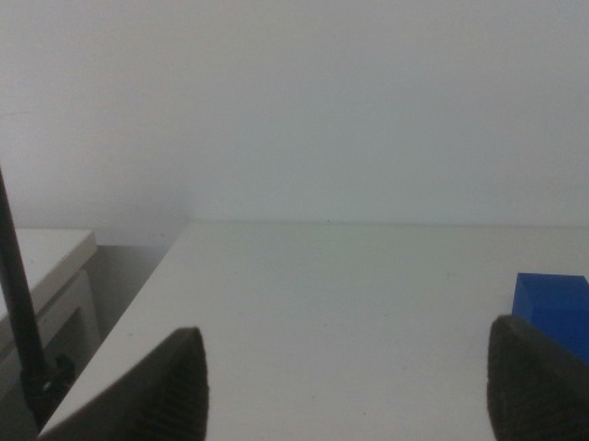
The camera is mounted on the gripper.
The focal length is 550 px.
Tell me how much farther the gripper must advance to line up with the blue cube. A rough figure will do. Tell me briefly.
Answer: The along-axis distance from the fingertips to the blue cube works out to 23 centimetres.
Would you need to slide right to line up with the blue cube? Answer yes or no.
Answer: yes
